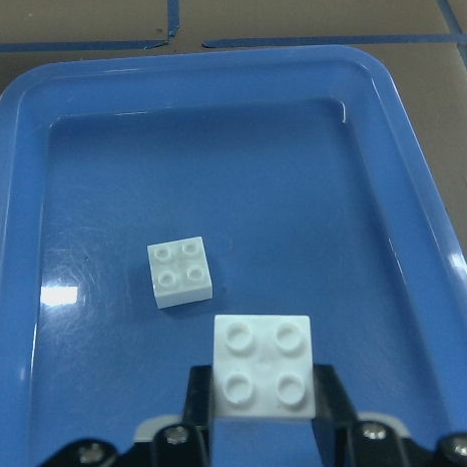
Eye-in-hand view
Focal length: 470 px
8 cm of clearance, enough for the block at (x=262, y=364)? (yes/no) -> Yes.
